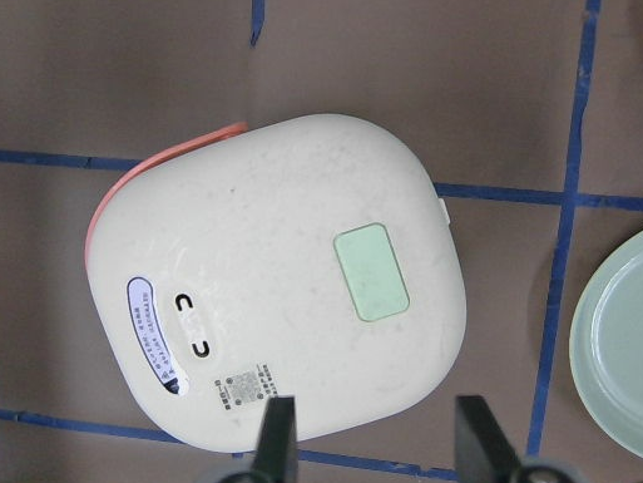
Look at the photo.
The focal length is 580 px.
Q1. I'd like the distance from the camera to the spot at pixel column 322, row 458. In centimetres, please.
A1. 50.6 centimetres

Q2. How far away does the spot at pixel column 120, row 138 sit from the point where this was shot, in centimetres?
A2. 47.4 centimetres

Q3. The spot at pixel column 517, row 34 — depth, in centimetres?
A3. 41.2 centimetres

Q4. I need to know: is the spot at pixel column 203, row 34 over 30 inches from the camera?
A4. no

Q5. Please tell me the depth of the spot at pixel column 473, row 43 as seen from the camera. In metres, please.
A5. 0.418 metres

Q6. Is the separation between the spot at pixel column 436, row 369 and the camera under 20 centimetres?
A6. no

